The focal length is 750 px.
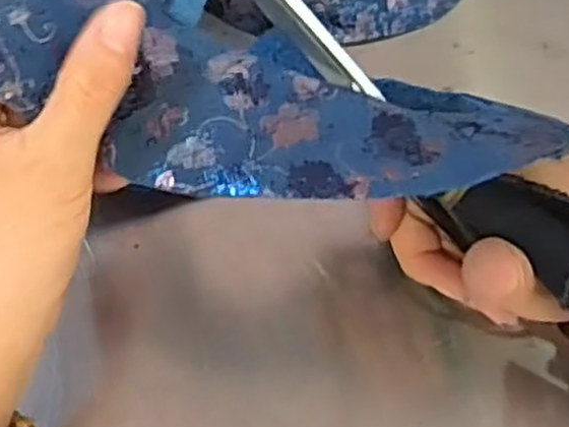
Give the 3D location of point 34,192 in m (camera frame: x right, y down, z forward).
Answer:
(-0.074, -0.006, 0.216)

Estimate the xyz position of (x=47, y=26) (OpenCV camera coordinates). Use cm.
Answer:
(-7.5, -5.9, 23.0)

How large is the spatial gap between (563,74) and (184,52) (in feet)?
0.818

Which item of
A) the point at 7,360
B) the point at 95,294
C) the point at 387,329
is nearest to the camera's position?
the point at 7,360

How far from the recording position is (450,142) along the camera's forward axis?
0.750ft

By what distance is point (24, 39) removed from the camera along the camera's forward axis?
0.227 meters

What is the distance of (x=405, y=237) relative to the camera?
0.296 metres

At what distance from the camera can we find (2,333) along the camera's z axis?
0.217m

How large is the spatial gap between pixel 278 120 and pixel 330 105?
0.055 ft

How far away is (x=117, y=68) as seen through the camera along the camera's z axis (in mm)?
214

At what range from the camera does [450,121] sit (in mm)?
240

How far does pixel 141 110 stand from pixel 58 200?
0.039 m

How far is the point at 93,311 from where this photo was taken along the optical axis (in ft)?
1.579

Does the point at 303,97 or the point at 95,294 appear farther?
the point at 95,294

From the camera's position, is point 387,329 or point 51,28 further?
point 387,329

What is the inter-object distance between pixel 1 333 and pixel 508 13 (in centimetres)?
33.4

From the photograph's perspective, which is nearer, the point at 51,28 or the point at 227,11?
the point at 51,28

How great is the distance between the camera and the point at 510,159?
8.89 inches

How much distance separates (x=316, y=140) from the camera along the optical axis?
0.747 ft

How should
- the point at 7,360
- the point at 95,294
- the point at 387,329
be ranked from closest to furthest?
the point at 7,360, the point at 387,329, the point at 95,294

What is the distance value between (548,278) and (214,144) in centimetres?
10.8

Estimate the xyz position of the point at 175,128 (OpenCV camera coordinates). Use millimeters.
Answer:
(-34, -27, 233)

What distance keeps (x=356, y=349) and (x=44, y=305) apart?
0.713ft
